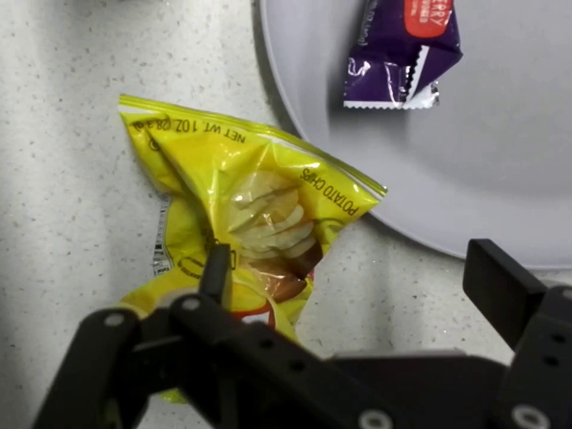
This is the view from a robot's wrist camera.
Next, the distance between the chip bag at (263, 203) and pixel (513, 386). Answer in inches. Reply in plain English.
Answer: About 5.4 in apart.
Estimate how far from the lens pixel (259, 198) is. Answer in inches. Reply in plain English.
Answer: The depth is 7.8 in.
What depth does the camera see the chip bag at (263, 203) at? Answer in inches. Reply in plain English.
Answer: It's about 7.9 in away.
